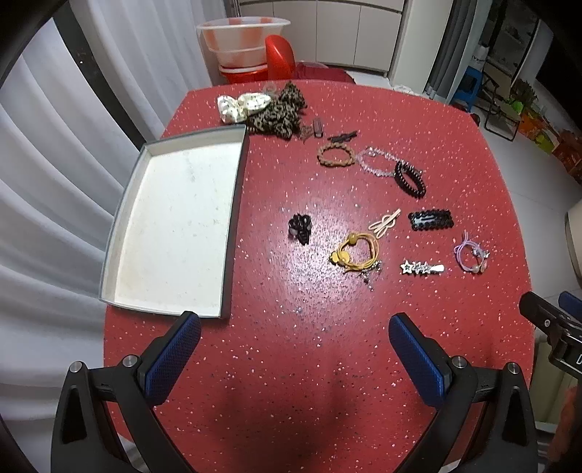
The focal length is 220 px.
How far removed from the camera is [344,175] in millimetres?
318

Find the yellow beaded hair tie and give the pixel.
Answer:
(356,253)

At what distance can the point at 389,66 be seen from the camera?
3.909 ft

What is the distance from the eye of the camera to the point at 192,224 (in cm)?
29.8

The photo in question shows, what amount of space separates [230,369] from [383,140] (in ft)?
1.393

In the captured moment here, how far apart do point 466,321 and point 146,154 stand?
608 mm

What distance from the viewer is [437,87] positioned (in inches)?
42.06

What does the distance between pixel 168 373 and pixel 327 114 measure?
0.442 meters

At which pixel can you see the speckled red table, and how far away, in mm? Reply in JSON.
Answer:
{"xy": [364, 119], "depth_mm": 364}

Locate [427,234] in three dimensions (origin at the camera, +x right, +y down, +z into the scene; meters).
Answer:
(0.194, -0.020, 0.283)

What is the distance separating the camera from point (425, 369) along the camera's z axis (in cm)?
6.9

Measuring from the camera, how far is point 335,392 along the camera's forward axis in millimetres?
223

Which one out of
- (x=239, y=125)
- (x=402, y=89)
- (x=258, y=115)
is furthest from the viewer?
(x=402, y=89)

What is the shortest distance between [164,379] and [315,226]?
0.253 metres

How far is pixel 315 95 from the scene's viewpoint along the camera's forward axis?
0.397 meters

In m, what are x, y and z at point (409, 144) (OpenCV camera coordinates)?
(0.214, -0.191, 0.341)

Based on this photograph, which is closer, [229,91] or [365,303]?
[365,303]

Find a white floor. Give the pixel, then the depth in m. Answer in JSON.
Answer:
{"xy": [180, 221], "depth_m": 0.300}

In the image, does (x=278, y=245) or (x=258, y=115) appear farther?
(x=258, y=115)

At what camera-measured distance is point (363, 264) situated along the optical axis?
264 millimetres
